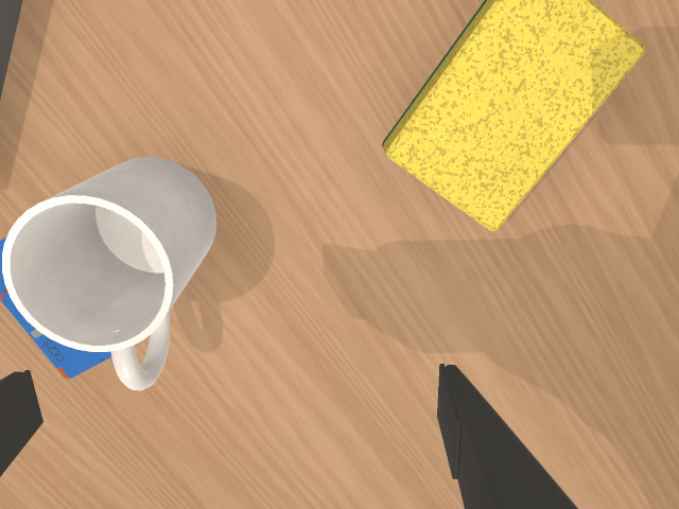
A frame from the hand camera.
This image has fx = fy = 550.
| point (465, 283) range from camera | 30.7cm |
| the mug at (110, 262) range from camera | 28.8cm |
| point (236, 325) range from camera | 31.5cm |
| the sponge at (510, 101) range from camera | 24.7cm |
